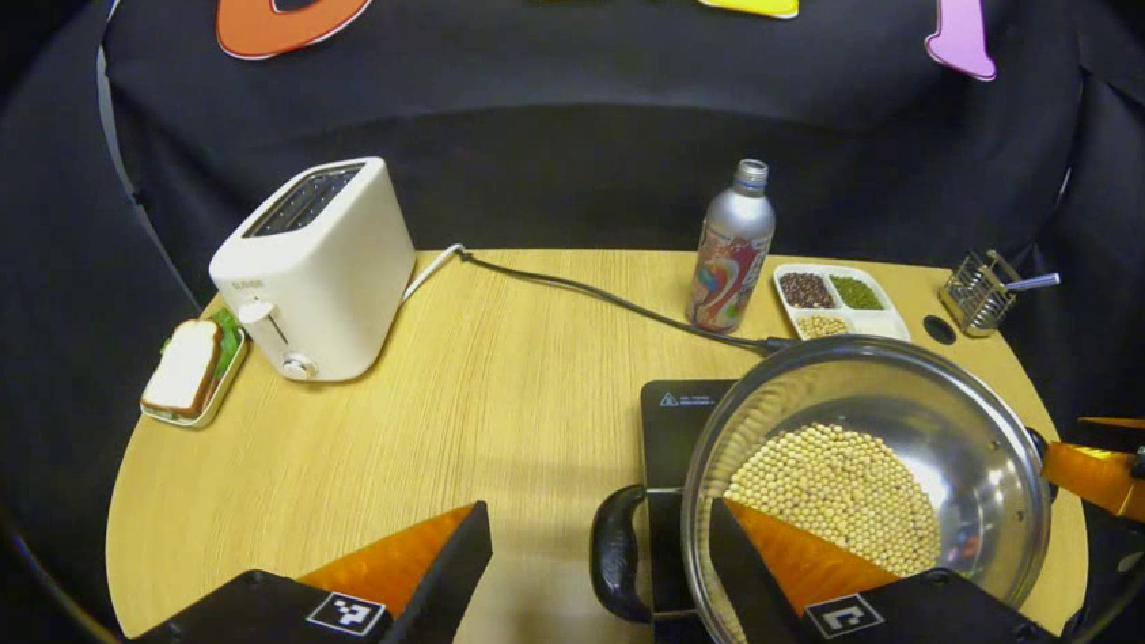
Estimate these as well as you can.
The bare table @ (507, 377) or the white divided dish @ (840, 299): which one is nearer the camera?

bare table

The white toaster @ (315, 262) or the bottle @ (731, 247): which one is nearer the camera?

white toaster

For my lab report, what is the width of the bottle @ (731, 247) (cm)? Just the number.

4.8

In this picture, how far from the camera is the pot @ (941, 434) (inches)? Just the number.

9.0

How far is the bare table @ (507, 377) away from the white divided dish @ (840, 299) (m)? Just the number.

0.311

